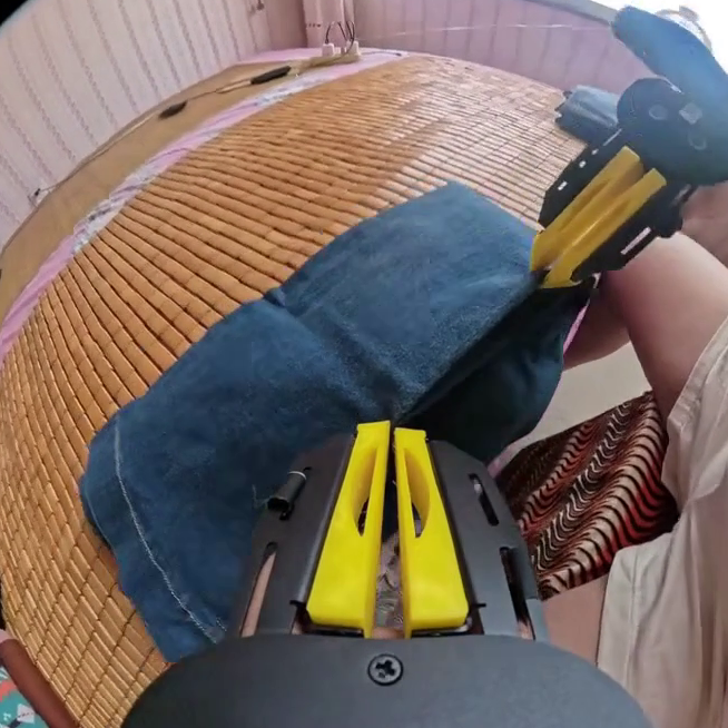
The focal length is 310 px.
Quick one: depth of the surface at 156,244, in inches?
19.7 in
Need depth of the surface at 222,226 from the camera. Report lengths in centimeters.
49.0 cm
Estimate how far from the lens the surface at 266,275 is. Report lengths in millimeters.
416 mm
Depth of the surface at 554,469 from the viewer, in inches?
17.8 in
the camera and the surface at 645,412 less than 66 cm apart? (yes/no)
yes
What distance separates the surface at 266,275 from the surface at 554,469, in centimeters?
54.5 cm
